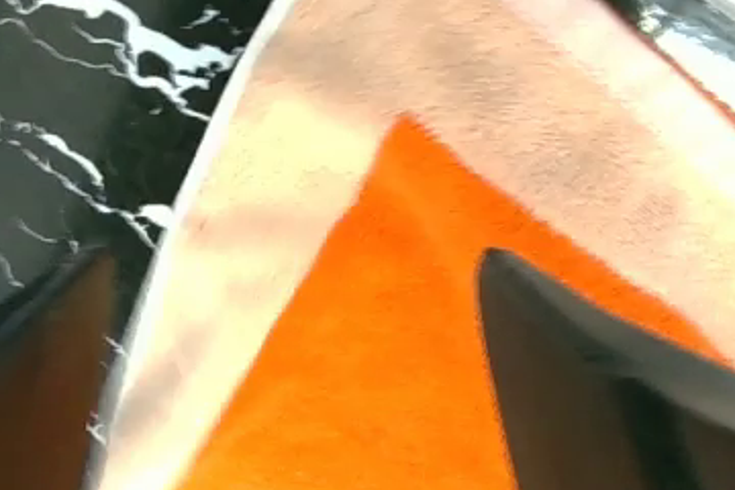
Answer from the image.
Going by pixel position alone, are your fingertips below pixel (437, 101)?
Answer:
yes
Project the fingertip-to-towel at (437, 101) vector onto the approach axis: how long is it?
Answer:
about 0.078 meters
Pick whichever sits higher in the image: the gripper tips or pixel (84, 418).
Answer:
the gripper tips
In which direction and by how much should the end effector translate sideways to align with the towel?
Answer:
right by 0.040 meters
